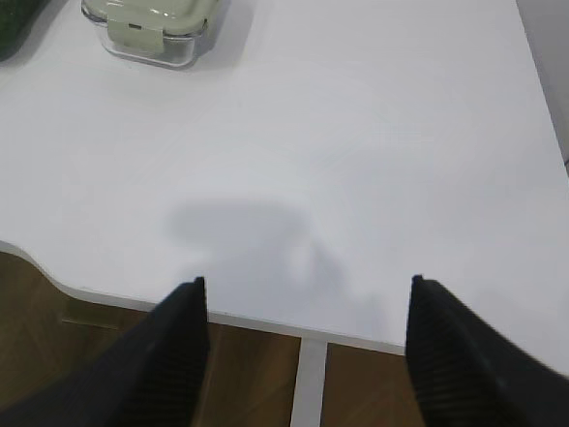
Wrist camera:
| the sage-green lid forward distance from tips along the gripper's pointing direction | 33 cm |
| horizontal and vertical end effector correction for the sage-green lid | Left: 10 cm, then up: 6 cm |
